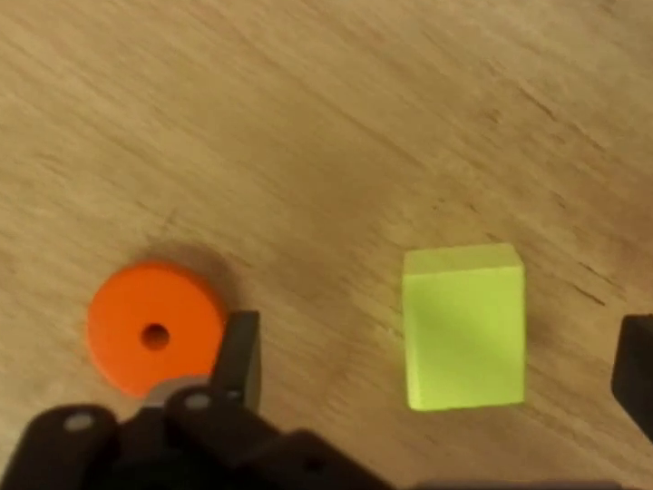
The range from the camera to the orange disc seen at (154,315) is 17.0 centimetres.
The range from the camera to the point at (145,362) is 17.3 centimetres.
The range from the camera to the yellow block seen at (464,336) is 15.6 centimetres.
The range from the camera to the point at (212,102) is 17.1 centimetres.
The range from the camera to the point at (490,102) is 17.5 centimetres.
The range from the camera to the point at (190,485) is 11.4 centimetres.
